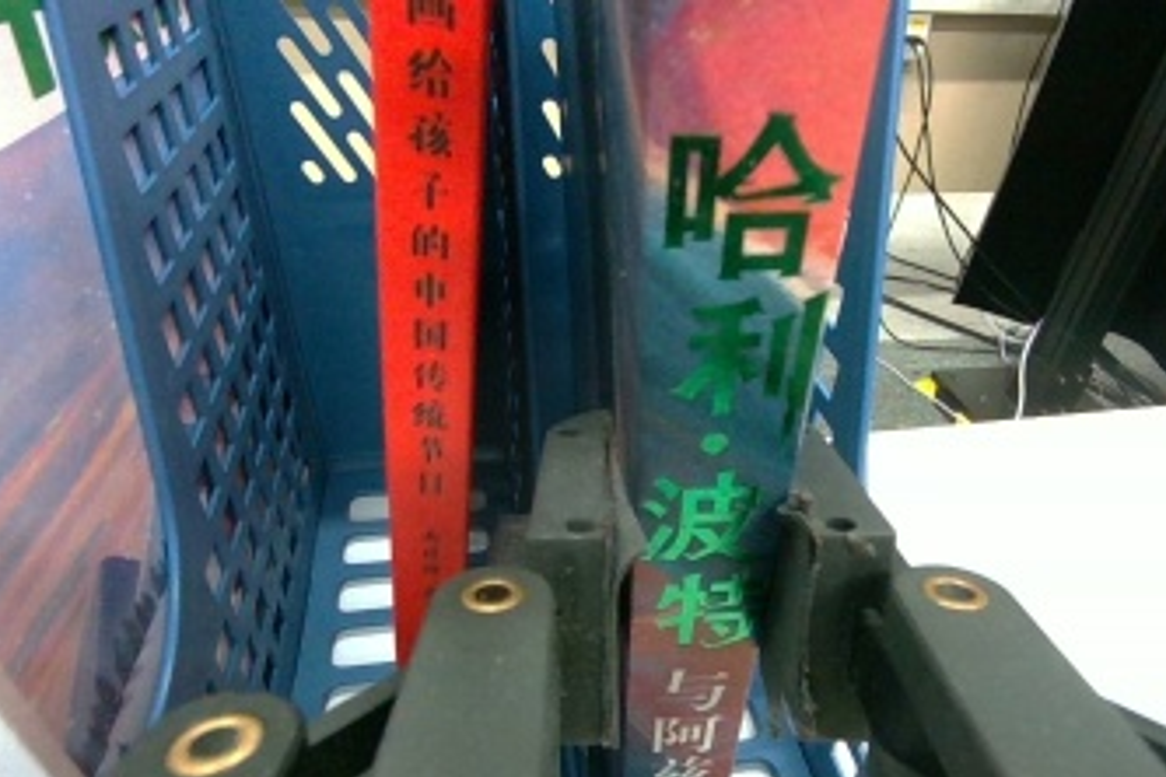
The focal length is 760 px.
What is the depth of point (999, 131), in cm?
154.8
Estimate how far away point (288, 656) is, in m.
0.251
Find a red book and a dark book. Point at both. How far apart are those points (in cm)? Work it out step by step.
Red book: pixel (432, 316), depth ~ 9.0 cm
Dark book: pixel (733, 351), depth ~ 6.7 cm
Difference in the image plane ~ 3.3 cm
Depth difference = 9.0 - 6.7 = 2.3 cm
Straight-line distance = sqrt(difference in the image plane**2 + depth difference**2) = sqrt(3.3**2 + 2.3**2) = 4.0 cm
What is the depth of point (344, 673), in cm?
25.9
